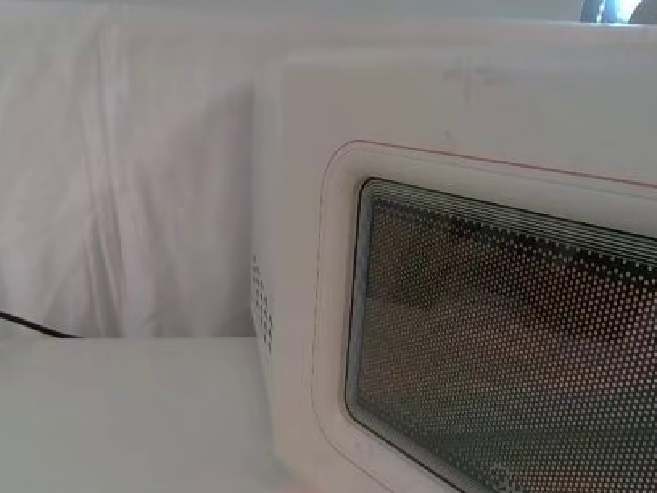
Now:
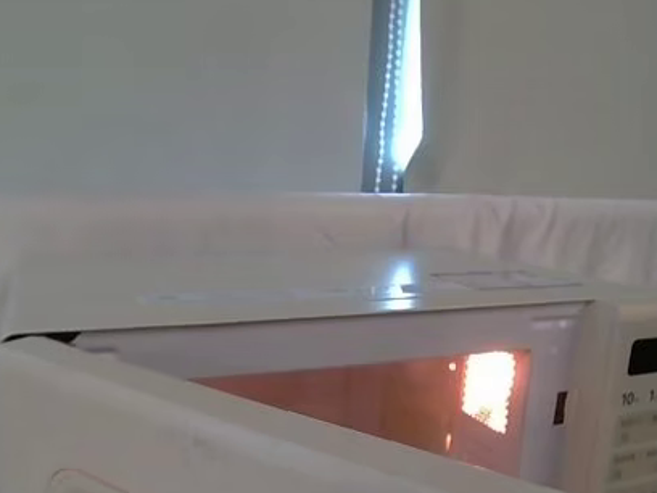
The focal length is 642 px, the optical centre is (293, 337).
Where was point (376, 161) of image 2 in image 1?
[597, 6]
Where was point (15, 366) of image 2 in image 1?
[313, 60]
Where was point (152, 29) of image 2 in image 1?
out of view
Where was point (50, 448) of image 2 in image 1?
[341, 127]
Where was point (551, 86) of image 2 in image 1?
out of view
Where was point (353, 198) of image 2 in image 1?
[579, 26]
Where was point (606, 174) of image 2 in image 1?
out of view
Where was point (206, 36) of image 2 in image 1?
out of view
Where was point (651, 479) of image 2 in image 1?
out of view
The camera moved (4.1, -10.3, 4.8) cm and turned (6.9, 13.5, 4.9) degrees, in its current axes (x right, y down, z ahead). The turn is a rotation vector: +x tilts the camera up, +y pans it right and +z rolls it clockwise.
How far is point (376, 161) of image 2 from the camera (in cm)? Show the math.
Match in image 1: (597, 6)
Lens distortion: small
With the camera's turn undone = (597, 6) rotated by (-6.9, -13.5, -4.9) degrees = (395, 102)
Parallax in y = 102 - 161 = -59 px
Pixels from centre = 102 - 337 = -235 px
Depth = (focal length * move down - pixels from centre * move ahead) / parallax = (642 * (-10.3) - (-235) * 4.8) / (-59) = (-6612.6 - (-1128)) / (-59) = -5484.6 / (-59) = 93.0 cm
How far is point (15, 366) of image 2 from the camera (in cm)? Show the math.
Match in image 1: (313, 60)
Lens distortion: small
With the camera's turn undone = (313, 60) rotated by (-6.9, -13.5, -4.9) degrees = (142, 148)
Parallax in y = 148 - 366 = -218 px
Pixels from centre = 148 - 337 = -189 px
Depth = (focal length * move down - pixels from centre * move ahead) / parallax = (642 * (-10.3) - (-189) * 4.8) / (-218) = (-6612.6 - (-907.2)) / (-218) = -5705.4 / (-218) = 26.2 cm
